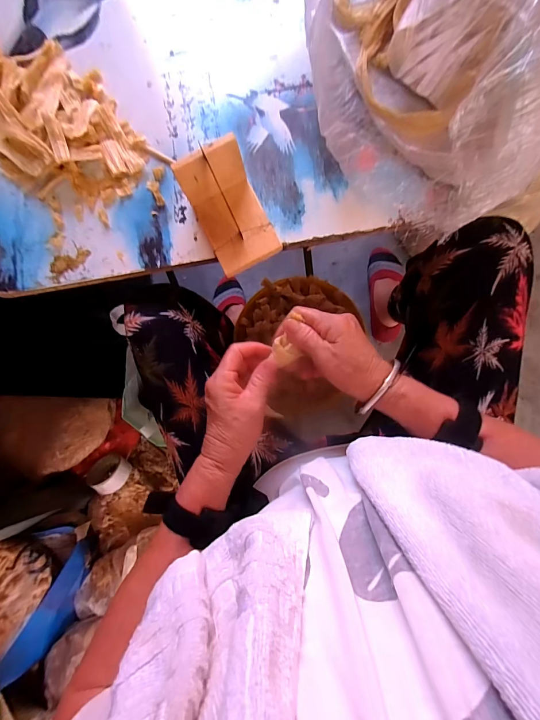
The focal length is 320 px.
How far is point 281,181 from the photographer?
1.289 feet

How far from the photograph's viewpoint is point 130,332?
0.413 m

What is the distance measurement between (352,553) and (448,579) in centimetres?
6.7

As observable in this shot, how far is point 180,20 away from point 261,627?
66.4 centimetres

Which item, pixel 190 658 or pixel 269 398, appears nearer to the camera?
pixel 190 658

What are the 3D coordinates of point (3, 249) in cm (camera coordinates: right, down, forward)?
(-33.9, -14.1, 41.2)

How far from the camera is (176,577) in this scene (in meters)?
0.221

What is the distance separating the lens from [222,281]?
2.845 feet

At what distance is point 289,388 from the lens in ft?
1.973

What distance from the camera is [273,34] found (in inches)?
16.60

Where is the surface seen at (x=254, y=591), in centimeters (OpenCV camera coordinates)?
(-0.9, 12.7, 17.8)

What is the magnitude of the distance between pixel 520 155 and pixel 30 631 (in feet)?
3.078

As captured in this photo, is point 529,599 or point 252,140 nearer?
point 529,599

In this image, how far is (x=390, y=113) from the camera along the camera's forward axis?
366 mm

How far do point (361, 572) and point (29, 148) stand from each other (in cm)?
56.2

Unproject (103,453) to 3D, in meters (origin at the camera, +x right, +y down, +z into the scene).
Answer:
(-0.393, 0.221, 0.762)

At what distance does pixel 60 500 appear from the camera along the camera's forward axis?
0.705m

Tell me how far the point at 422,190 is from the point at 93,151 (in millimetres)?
398

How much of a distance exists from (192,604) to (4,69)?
64.2 cm

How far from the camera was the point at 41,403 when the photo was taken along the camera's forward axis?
2.339 ft

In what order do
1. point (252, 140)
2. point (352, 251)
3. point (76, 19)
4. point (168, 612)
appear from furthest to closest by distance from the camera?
point (352, 251) > point (76, 19) > point (252, 140) > point (168, 612)

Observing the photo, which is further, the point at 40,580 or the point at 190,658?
the point at 40,580

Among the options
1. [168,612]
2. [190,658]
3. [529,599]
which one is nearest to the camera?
[529,599]
